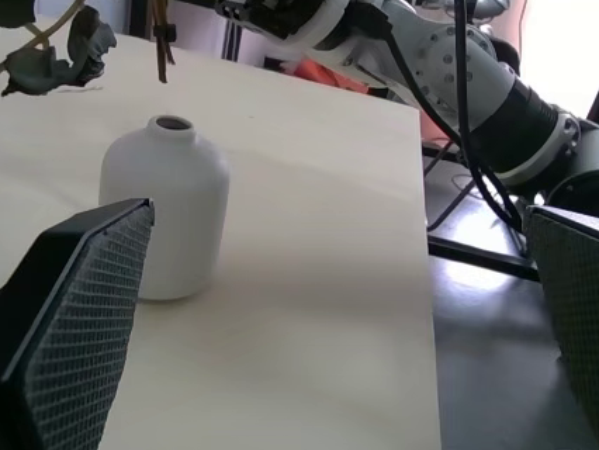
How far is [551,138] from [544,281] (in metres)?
0.300

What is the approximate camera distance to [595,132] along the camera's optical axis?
36.9cm

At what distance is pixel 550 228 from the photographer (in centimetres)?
9.6

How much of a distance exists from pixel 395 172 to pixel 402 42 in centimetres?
22.5

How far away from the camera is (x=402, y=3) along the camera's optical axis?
1.122 feet

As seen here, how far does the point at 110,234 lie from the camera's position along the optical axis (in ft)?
0.267

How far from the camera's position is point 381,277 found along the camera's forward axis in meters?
0.374

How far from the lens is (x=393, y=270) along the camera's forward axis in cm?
37.8

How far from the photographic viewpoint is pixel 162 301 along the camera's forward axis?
315 millimetres

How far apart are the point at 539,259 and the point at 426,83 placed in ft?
0.903

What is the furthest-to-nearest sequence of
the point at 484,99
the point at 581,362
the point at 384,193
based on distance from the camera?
the point at 384,193 > the point at 484,99 > the point at 581,362

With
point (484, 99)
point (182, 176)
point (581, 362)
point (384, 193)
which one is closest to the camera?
point (581, 362)

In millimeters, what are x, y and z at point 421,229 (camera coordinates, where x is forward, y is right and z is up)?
(417, 91, -3)

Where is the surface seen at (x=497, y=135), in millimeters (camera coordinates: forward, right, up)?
(362, 130, 59)

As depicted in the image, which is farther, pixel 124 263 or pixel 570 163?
pixel 570 163

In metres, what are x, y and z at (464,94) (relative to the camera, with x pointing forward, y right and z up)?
(0.333, 0.101, 0.080)

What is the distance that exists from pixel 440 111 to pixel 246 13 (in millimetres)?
143

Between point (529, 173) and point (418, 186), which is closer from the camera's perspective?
point (529, 173)

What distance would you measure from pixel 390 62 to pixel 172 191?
0.549ft

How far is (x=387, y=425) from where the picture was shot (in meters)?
0.273

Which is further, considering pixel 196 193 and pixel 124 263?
pixel 196 193

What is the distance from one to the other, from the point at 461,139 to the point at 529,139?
0.047 metres

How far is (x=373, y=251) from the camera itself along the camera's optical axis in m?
0.390
